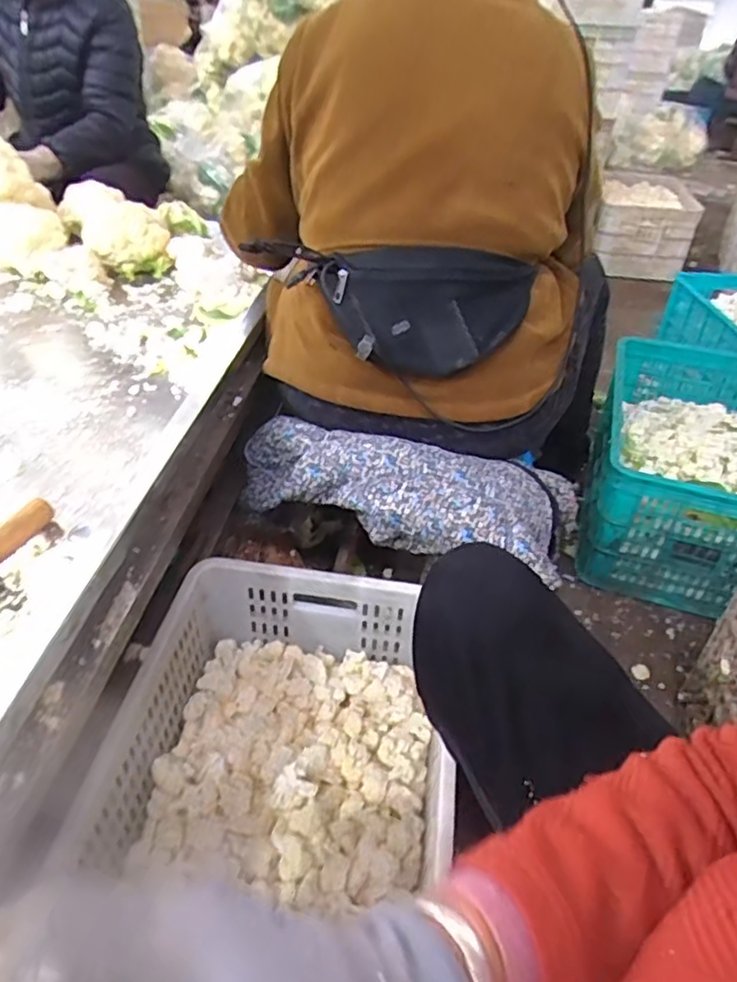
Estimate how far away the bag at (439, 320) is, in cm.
78.0
